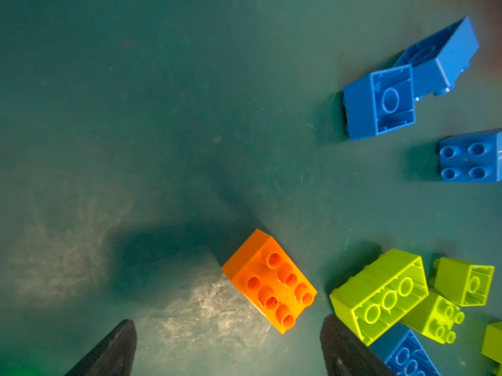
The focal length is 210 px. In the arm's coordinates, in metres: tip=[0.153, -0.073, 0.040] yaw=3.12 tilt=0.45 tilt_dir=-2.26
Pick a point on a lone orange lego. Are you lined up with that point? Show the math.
Lone orange lego: pixel (270, 283)
Spot straight below the gripper: (207, 286)
Offset right in the picture: about 0.033 m
Offset up in the picture: about 0.006 m
Picture right, in the arm's axes = (cos(yaw), sin(yaw)) = (cos(3.12), sin(3.12)) = (-1.000, 0.022)
Picture up, in the arm's axes = (-sin(yaw), cos(yaw)) = (-0.022, -1.000)
Move = offset right * picture right + offset up * picture up = 0.033 * (-1.000, 0.022) + 0.006 * (-0.022, -1.000) = (-0.033, -0.005) m
New position = tip + move = (0.153, -0.073) + (-0.033, -0.005) = (0.120, -0.078) m
Distance to move = sqrt((-0.033)^2 + (-0.005)^2) = 0.033 m
Lined up (within 0.02 m)? 0.033 >= 0.02, so no
